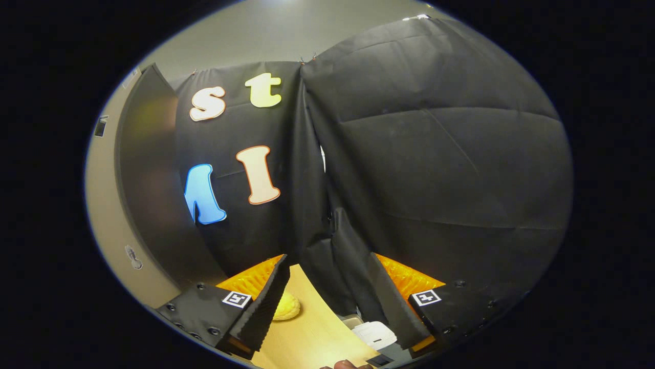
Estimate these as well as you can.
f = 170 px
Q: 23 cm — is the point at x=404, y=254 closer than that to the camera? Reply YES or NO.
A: NO
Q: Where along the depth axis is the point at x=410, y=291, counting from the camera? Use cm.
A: 7.9 cm
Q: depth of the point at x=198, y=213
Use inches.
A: 21.6 in
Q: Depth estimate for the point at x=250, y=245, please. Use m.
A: 0.722 m
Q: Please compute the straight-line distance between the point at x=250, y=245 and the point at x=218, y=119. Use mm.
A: 734 mm
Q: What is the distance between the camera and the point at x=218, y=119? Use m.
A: 0.591 m
